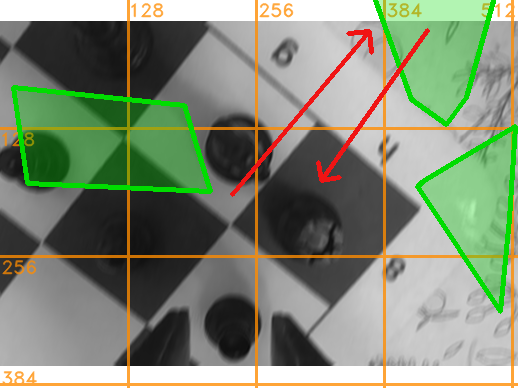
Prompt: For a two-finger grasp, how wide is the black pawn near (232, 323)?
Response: 1.6 cm

